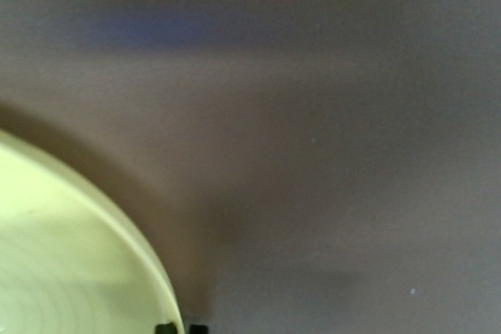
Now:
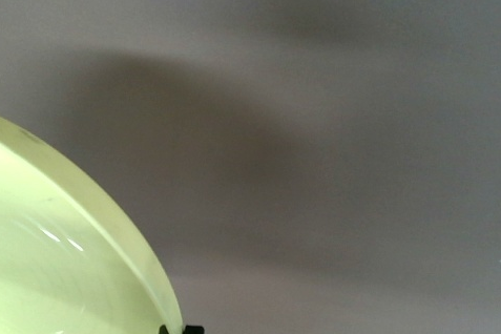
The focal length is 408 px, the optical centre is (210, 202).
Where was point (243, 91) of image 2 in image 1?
out of view
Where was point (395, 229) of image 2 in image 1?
[184, 284]
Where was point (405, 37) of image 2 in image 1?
out of view
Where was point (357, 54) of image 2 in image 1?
out of view
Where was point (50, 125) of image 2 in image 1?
out of view
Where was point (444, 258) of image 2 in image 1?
[303, 315]
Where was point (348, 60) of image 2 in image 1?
out of view
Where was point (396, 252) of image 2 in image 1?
[210, 322]
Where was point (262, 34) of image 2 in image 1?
out of view
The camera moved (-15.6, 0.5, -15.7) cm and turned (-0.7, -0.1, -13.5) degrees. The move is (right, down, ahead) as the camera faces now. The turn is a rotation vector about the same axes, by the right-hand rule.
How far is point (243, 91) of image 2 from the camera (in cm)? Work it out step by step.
Match in image 1: out of view, so can't triangulate
Estimated depth ≈ 27.5 cm
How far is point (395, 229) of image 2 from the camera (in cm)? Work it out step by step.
Match in image 1: (184, 284)
Lens distortion: small
With the camera's turn undone = (184, 284) rotated by (0.7, 0.1, 13.5) degrees = (167, 271)
Shift in x = 167 − 395 = -228 px
Pixels from centre = 167 − 210 = -43 px
Depth = (focal length × move right − pixels from centre × move ahead) / shift = (408 × (-15.6) − (-43) × (-15.7)) / (-228) = (-6364.8 − 675.1) / (-228) = -7039.9 / (-228) = 30.9 cm
